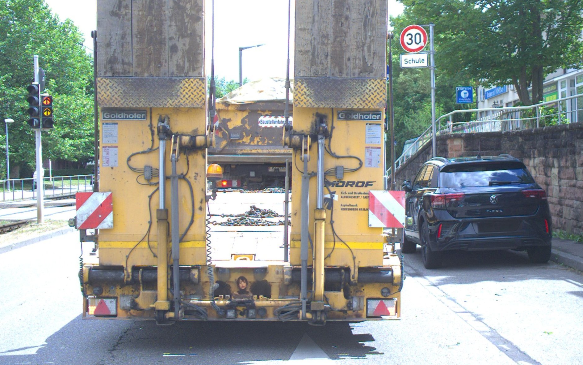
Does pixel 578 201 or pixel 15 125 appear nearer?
pixel 578 201

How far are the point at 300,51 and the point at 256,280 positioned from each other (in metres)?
1.83

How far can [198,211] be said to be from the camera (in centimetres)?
818

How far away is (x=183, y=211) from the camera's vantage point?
8.14 meters

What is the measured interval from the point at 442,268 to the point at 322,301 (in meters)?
6.99

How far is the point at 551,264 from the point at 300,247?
7.40 m

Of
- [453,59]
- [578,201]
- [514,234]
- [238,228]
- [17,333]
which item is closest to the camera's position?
[17,333]

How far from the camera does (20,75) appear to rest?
209 feet

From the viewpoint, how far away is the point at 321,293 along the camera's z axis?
8104 millimetres

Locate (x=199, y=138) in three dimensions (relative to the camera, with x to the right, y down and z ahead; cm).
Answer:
(-72, -34, 823)

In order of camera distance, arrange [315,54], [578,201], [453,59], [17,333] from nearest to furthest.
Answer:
[315,54]
[17,333]
[578,201]
[453,59]

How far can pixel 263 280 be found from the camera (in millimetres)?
8418

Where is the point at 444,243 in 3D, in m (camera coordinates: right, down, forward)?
(2.07, 0.82, 14.35)

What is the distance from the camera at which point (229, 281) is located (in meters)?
8.50

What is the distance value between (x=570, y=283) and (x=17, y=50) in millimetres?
58205

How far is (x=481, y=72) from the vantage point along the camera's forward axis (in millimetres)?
25142

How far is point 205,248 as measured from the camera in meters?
8.27

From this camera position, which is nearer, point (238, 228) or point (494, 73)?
point (238, 228)

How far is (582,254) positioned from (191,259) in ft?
26.9

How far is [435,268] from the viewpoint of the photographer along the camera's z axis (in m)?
15.0

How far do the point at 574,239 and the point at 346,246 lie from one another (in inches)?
386

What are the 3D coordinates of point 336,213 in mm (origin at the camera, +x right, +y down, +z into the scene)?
(351, 241, 8226)

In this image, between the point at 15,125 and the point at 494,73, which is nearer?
the point at 494,73
